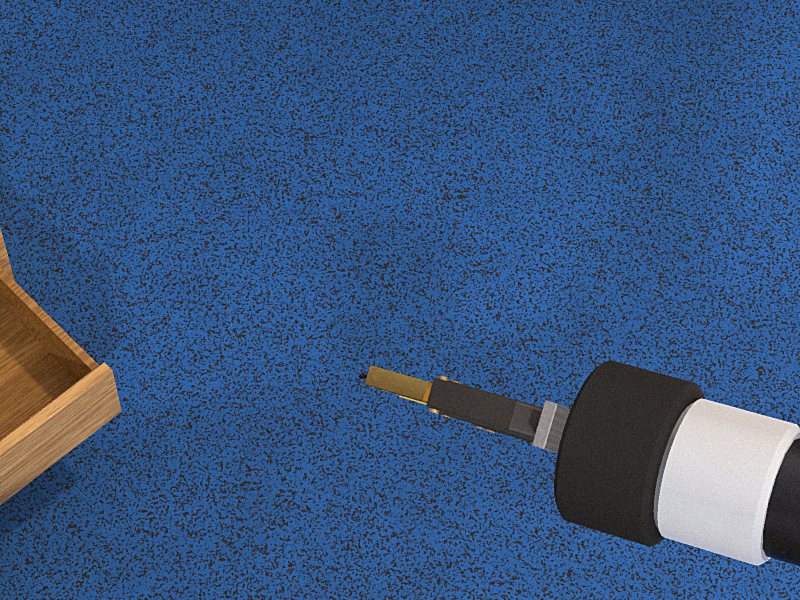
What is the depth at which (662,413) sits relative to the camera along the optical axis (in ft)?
2.80

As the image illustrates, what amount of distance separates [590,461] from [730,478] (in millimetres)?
61

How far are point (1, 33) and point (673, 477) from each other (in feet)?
5.12

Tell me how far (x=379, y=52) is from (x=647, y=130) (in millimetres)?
316

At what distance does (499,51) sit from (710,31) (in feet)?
0.81

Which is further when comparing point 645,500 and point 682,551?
point 682,551

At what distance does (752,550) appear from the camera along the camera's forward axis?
84.3cm

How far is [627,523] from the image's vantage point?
861 millimetres

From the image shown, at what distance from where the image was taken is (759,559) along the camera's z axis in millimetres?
852

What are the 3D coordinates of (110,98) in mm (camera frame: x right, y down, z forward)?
(-323, -225, 2200)

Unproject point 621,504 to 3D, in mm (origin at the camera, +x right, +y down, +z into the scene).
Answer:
(96, 89, 856)

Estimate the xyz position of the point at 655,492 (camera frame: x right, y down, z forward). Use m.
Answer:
(0.111, 0.083, 0.855)

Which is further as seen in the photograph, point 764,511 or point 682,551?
point 682,551

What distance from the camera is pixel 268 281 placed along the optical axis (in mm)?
2075

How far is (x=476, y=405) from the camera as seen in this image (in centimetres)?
87.1

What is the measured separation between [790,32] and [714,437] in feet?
4.92

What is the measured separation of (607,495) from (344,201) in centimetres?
129.7

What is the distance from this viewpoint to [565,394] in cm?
200.8

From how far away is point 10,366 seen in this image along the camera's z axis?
1891 mm

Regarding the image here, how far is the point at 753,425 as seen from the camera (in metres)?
0.85
